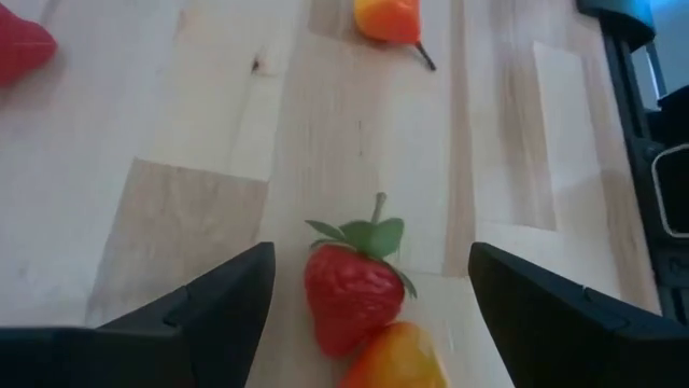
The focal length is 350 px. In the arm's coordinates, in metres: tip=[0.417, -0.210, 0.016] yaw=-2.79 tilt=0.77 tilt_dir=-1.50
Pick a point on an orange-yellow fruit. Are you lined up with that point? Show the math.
Orange-yellow fruit: pixel (397, 357)
Where the gripper would land, going straight down: (379, 258)
Gap right in the picture ≈ 0.003 m
Gap up in the picture ≈ -0.029 m
Picture right, in the arm's axes = (cos(yaw), sin(yaw)) = (cos(-2.79), sin(-2.79)) = (-0.939, -0.344)
Picture up, in the arm's axes = (-sin(yaw), cos(yaw)) = (0.344, -0.939)
Move = gap right · picture right + gap up · picture up = 0.003 · (-0.939, -0.344) + (-0.029) · (0.344, -0.939) = (-0.013, 0.026) m
Target = tip + move = (0.417, -0.210) + (-0.013, 0.026) = (0.404, -0.184) m
Length of the move = √((-0.013)² + 0.026²) = 0.029 m
Lined up (within 0.02 m)? 0.029 ≥ 0.02, so no
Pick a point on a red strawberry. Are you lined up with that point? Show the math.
Red strawberry: pixel (350, 290)
Where the gripper would land, going straight down: (379, 258)
Gap right in the picture ≈ -0.010 m
Gap up in the picture ≈ -0.011 m
Picture right, in the arm's axes = (cos(yaw), sin(yaw)) = (cos(-2.79), sin(-2.79)) = (-0.939, -0.344)
Picture up, in the arm's axes = (-sin(yaw), cos(yaw)) = (0.344, -0.939)
Move = gap right · picture right + gap up · picture up = -0.010 · (-0.939, -0.344) + (-0.011) · (0.344, -0.939) = (0.006, 0.014) m
Target = tip + move = (0.417, -0.210) + (0.006, 0.014) = (0.423, -0.196) m
Length of the move = √(0.006² + 0.014²) = 0.015 m
Lined up (within 0.02 m)? 0.015 < 0.02, so yes
